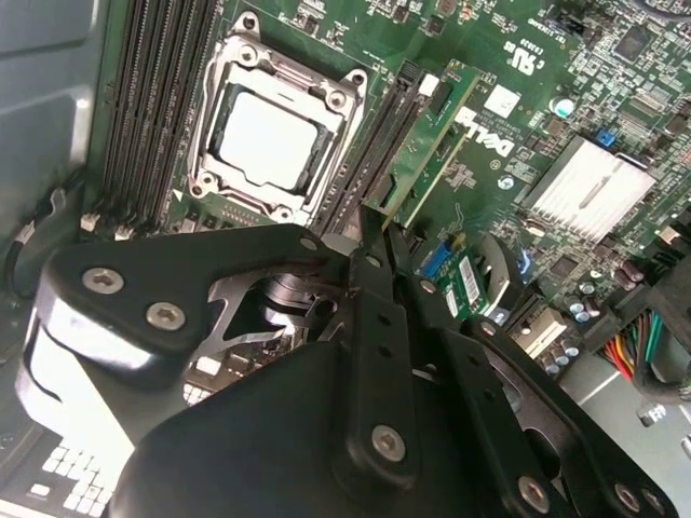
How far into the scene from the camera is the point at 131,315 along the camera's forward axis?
7.0 cm

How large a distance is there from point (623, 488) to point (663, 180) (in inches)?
7.58

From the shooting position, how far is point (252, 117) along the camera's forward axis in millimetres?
212

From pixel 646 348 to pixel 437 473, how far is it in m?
0.212

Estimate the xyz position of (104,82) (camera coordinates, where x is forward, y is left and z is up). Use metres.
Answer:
(0.216, 0.122, 0.088)

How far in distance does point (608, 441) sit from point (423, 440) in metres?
0.049

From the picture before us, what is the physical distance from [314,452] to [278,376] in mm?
16

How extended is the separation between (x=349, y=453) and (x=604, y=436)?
69mm

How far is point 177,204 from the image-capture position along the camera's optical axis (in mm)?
250

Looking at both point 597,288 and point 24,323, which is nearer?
point 24,323

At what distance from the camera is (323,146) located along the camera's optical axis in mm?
219

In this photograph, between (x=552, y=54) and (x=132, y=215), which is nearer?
(x=552, y=54)

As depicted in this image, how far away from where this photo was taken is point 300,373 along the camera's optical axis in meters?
0.081

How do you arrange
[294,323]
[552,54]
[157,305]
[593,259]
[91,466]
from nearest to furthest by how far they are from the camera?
[157,305], [294,323], [552,54], [91,466], [593,259]

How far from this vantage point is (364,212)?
166mm

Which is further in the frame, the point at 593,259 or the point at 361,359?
the point at 593,259

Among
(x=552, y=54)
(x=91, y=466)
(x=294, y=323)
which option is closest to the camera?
(x=294, y=323)

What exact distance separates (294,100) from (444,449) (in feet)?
0.575

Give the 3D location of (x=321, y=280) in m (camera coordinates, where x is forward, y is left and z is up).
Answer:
(0.122, 0.006, -0.007)

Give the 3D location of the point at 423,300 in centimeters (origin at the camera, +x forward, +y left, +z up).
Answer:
(12.6, -2.3, -1.3)

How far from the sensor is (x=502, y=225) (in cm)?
23.9

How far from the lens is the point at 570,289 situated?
0.843 feet

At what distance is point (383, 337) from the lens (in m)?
0.090
